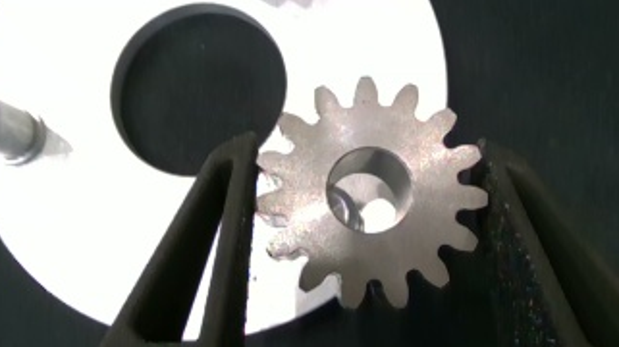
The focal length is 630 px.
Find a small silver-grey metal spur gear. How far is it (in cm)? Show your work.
Pixel: (371, 157)
Endpoints: (373, 81), (373, 280)
Apparent span = 280 - 81 = 199 px
Physical span ≈ 3.6 cm
Distance from the camera = focal length * physical span / apparent span = 630 * 3.6 / 199 = 11.4 cm
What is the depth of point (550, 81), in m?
0.175
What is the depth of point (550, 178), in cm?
17.0
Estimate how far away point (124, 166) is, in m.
0.175
